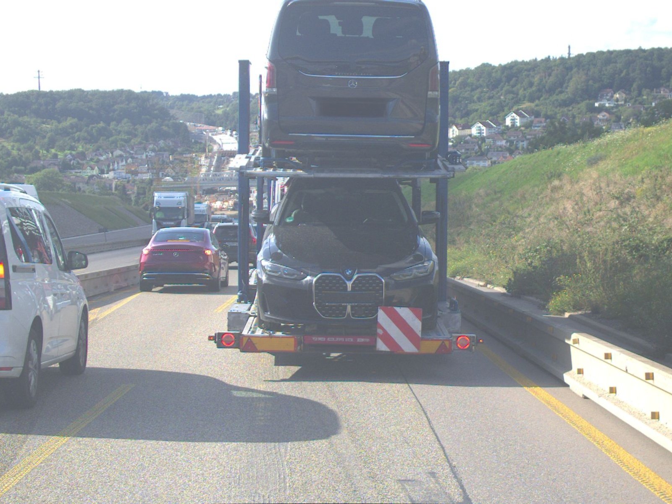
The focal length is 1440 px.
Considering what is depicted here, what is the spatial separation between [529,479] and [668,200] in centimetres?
3717

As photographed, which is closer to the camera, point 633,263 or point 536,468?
point 536,468

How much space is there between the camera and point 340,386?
13548 mm

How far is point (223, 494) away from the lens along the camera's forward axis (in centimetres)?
799

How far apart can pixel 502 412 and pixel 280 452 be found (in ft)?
9.11

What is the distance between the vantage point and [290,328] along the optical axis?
14.2 meters

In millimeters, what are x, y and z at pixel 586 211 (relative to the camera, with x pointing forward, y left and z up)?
(52837, -9197, 1464)

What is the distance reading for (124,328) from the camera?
2067 centimetres

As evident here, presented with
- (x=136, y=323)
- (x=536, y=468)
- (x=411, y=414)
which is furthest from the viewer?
(x=136, y=323)

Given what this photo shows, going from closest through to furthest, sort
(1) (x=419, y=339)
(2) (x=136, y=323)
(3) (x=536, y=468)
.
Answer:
(3) (x=536, y=468) < (1) (x=419, y=339) < (2) (x=136, y=323)

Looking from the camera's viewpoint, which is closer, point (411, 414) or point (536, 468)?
point (536, 468)

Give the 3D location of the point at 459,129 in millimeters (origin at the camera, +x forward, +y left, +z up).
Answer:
(17186, -1471, 1448)

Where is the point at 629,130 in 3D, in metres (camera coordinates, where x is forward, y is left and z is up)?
(75.33, -15.34, 6.31)

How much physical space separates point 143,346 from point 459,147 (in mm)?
4576

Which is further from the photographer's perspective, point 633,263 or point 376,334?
point 633,263

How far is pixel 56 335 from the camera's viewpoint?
40.1 ft

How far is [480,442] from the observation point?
1016 cm

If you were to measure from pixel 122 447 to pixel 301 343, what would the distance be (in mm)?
4244

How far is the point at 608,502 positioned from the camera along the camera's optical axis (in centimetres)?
798

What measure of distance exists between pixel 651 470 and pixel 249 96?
9.22 meters

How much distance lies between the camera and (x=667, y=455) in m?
9.56

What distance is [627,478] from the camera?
8.66 meters

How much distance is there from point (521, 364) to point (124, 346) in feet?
16.8
